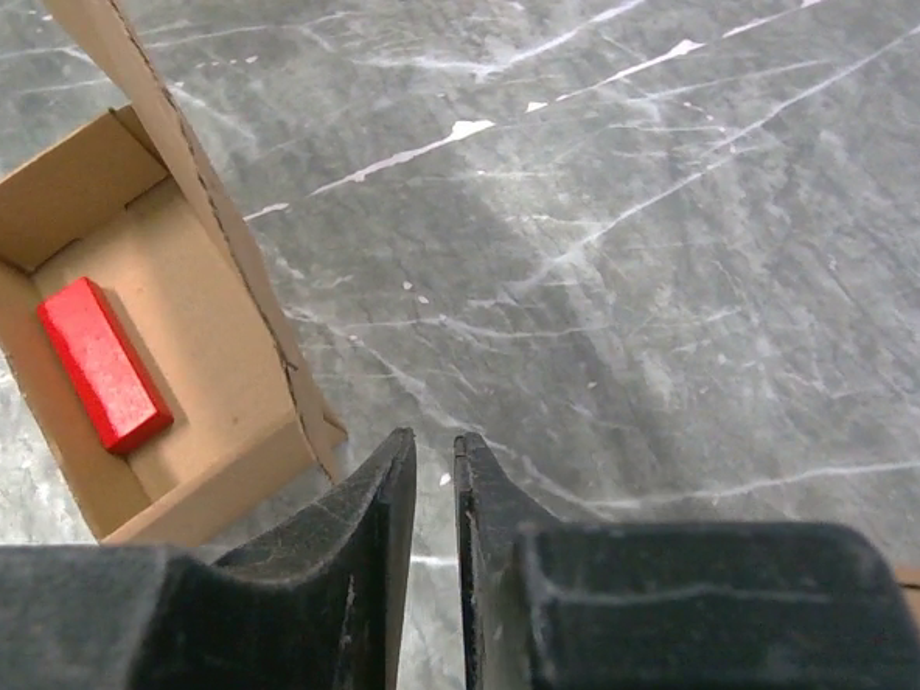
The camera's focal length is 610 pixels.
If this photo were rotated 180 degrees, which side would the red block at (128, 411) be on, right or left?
right
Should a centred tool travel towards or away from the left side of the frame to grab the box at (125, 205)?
towards
